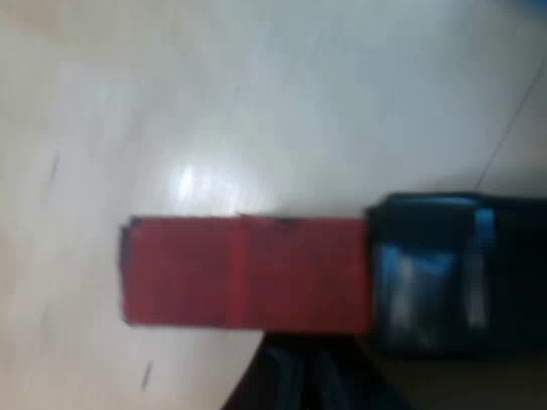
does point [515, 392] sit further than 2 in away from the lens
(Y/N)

Y.

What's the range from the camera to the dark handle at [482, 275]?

3.7 in.

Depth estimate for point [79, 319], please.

6.1 in.

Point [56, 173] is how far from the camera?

6.2 in.

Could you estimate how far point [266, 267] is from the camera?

4.2 in.

